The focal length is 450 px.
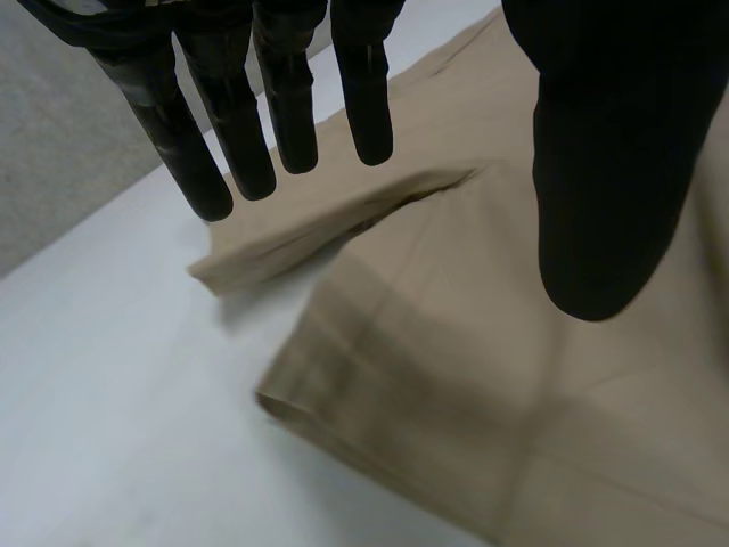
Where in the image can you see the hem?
[343, 389]

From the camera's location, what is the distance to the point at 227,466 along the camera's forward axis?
0.769ft

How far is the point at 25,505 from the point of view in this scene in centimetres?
27.1

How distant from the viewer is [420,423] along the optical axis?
206mm

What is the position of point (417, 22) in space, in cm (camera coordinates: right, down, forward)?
(8.1, -40.0, 69.5)

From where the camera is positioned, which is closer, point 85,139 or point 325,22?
point 85,139

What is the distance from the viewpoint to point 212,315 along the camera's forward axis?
340mm

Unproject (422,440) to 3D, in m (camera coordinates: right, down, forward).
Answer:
(0.025, 0.073, 0.200)

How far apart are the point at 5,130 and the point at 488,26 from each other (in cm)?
63.7

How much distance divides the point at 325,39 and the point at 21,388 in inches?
29.62

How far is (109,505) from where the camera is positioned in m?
0.246

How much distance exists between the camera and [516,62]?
41.8 centimetres

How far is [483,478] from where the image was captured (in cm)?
17.9

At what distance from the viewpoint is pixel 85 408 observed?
317mm

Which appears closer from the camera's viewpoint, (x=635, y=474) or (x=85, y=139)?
(x=635, y=474)

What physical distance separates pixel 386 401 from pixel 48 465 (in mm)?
236

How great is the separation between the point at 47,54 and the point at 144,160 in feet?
0.583

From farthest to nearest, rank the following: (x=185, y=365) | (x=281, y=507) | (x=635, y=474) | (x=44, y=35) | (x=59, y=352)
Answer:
(x=44, y=35), (x=59, y=352), (x=185, y=365), (x=281, y=507), (x=635, y=474)
